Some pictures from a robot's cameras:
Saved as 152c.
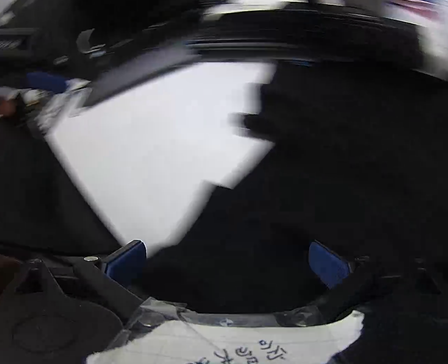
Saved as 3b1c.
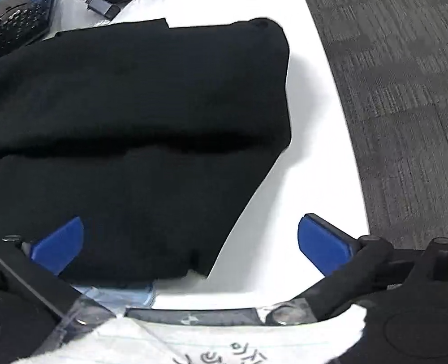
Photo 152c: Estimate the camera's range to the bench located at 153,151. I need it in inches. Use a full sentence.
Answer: The camera sees the bench located at 153,151 at a depth of 15.3 inches.
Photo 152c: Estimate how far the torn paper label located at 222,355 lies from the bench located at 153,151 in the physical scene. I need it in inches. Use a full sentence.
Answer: The distance separating the bench located at 153,151 and the torn paper label located at 222,355 is roughly 14.6 inches.
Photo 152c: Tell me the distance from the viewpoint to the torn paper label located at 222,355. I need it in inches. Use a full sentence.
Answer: As far as I can tell, the torn paper label located at 222,355 is 1.7 inches from the camera.
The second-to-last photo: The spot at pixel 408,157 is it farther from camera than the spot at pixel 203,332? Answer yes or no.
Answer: Yes
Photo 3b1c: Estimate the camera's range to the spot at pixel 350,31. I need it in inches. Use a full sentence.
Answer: The range from the camera to the spot at pixel 350,31 is 41.3 inches.
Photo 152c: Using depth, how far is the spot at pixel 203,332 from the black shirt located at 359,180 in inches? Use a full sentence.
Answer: The spot at pixel 203,332 and the black shirt located at 359,180 are 8.6 inches apart.
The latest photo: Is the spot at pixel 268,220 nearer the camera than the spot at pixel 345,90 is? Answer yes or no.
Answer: Yes
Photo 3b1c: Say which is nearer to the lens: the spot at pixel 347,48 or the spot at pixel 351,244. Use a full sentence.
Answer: Between the spot at pixel 351,244 and the spot at pixel 347,48, the nearer to the camera turns out to be the spot at pixel 351,244.
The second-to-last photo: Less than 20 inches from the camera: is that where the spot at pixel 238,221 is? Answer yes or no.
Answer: Yes
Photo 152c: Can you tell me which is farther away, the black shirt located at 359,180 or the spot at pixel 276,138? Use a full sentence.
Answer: Looking at the black shirt located at 359,180 and the spot at pixel 276,138, the one further back is the spot at pixel 276,138.
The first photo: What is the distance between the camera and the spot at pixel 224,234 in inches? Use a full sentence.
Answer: The spot at pixel 224,234 sits 10.3 inches from the camera.
